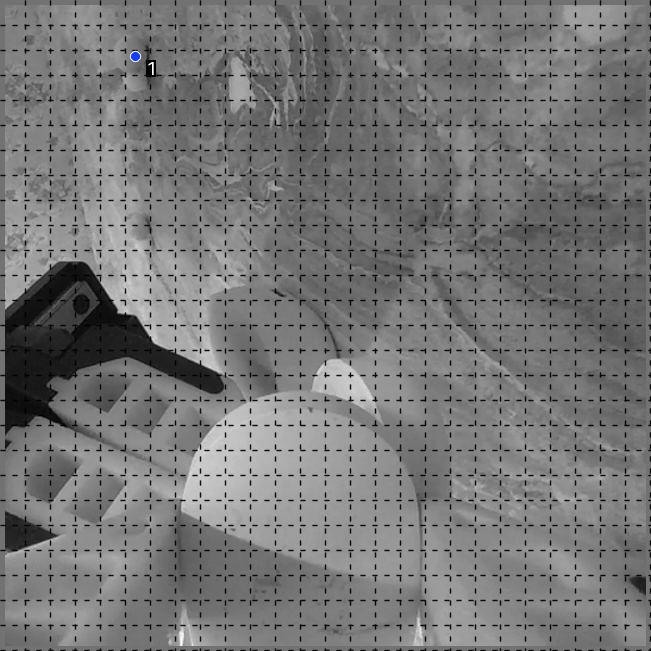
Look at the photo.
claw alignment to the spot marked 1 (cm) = left 7.8 / up 8.3
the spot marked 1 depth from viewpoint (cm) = 25.3
